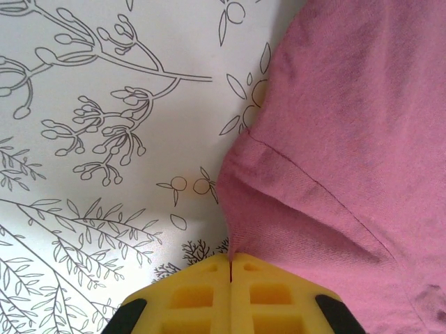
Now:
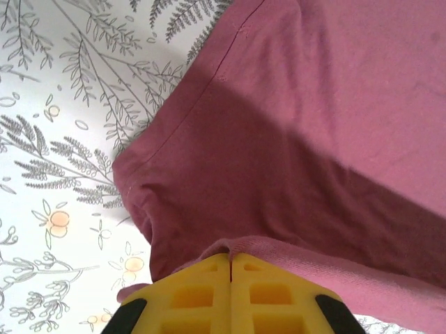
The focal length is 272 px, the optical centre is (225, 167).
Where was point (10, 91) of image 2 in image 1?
out of view
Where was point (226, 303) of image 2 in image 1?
on the gripper
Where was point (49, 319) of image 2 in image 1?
[109, 161]
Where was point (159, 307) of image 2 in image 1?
on the gripper
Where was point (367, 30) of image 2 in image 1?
out of view
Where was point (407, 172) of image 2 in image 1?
out of view
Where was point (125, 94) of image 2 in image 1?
out of view
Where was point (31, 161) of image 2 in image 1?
out of view
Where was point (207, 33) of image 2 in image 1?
out of view
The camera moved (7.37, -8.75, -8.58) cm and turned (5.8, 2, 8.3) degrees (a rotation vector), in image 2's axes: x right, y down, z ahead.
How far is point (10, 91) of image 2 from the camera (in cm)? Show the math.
Same point in image 1: out of view, so can't triangulate
Depth by eye ≈ 15.2 cm
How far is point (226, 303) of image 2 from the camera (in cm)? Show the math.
Same point in image 1: it moves with the camera, so can't triangulate
Depth by eye ≈ 6.2 cm
